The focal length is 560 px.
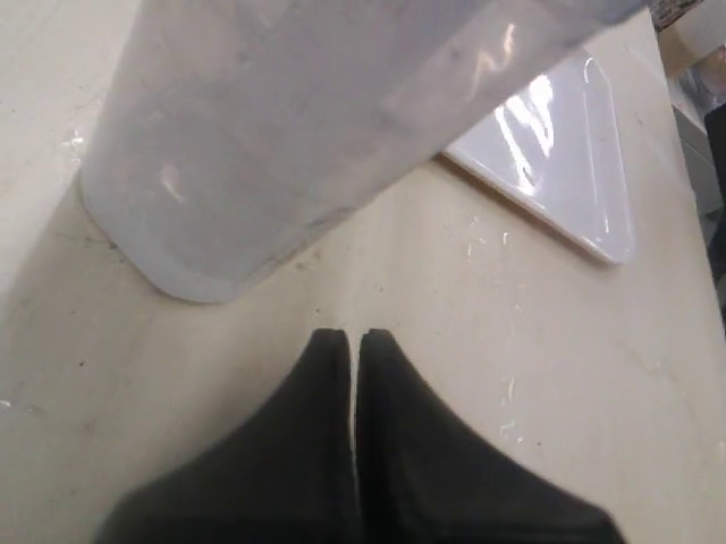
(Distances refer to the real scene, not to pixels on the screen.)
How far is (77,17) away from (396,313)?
14.5cm

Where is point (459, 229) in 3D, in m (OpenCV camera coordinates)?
(0.044, -0.008, 0.249)

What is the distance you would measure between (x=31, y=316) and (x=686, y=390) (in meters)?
0.312

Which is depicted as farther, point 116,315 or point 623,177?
point 623,177

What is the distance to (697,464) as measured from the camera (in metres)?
0.279

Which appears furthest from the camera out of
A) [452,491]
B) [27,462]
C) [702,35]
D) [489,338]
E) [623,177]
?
[702,35]

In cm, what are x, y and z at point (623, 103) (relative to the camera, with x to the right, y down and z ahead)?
(20.1, -11.0, 43.2)

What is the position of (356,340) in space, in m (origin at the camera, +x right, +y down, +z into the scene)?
(-0.001, 0.032, 0.189)

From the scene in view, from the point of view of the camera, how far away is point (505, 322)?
239 mm

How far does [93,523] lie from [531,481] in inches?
4.11

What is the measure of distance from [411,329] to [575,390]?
9.3 centimetres

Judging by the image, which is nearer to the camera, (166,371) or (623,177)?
(166,371)

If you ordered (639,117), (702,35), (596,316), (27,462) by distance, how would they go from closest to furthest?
(27,462)
(596,316)
(639,117)
(702,35)

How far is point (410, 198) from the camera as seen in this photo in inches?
9.37

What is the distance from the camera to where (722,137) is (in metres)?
0.474

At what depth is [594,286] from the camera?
11.61 inches

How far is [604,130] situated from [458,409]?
25.6 cm

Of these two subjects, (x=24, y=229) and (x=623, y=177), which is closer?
(x=24, y=229)

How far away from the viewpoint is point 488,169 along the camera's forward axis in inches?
10.80

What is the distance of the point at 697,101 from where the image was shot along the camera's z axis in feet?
3.000

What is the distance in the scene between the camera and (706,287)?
0.376m

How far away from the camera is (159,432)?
14.1 centimetres

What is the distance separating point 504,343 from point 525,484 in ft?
0.569
